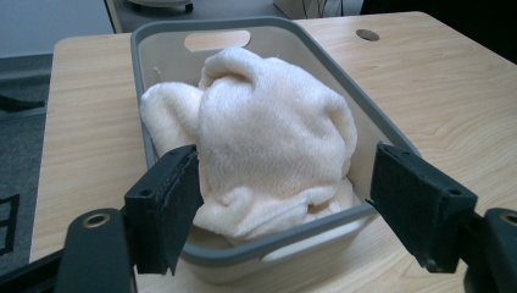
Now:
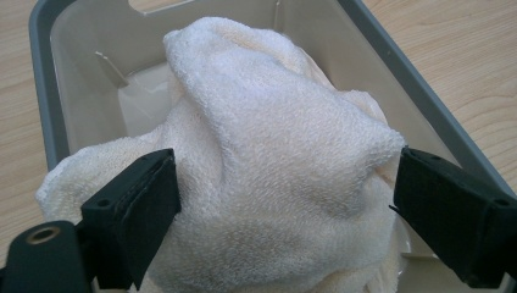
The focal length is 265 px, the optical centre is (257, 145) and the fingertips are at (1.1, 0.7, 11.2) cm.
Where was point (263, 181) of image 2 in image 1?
[273, 91]
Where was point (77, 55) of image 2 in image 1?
[146, 64]
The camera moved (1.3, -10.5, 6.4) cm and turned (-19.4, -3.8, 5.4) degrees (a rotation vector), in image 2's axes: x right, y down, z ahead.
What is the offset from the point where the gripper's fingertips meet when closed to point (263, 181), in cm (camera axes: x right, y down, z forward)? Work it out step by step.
Same point in image 1: (273, 91)
Lens distortion: small
Without the rotation = (273, 91) rotated by (19.4, 3.8, -5.4) degrees = (284, -17)
Parallax in y = -17 - 181 = -198 px
Pixels from centre = -17 - 145 = -162 px
Depth = (focal length × move down - pixels from centre × move ahead) / parallax = (265 × (-10.5) - (-162) × 6.4) / (-198) = (-2782.5 - (-1036.8)) / (-198) = -1745.7 / (-198) = 8.8 cm
Right of the camera = (x - centre x) × depth / focal length = (263 - 257) × 8.8 / 265 = 0.2 cm
Down from the camera = (y - centre y) × depth / focal length = (181 - 145) × 8.8 / 265 = 1.2 cm
Offset = (right, down, depth) - fingertips = (0.2, 1.2, 8.8) - (1.1, 0.7, 11.2) = (-0.9, 0.5, -2.4) cm
Between the fingers? yes
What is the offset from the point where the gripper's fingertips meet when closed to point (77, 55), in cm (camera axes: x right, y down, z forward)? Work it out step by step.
Same point in image 1: (146, 64)
Lens distortion: small
Without the rotation = (146, 64) rotated by (19.4, 3.8, -5.4) degrees = (136, -33)
Parallax in y = -33 - 55 = -88 px
Pixels from centre = -33 - 145 = -178 px
Depth = (focal length × move down - pixels from centre × move ahead) / parallax = (265 × (-10.5) - (-178) × 6.4) / (-88) = (-2782.5 - (-1139.2)) / (-88) = -1643.3 / (-88) = 18.7 cm
Right of the camera ≈ -12.9 cm
Down from the camera ≈ -6.4 cm
Offset = (right, down, depth) - fingertips = (-12.9, -6.4, 18.7) - (1.1, 0.7, 11.2) = (-14.0, -7.1, 7.5) cm
Between the fingers? no
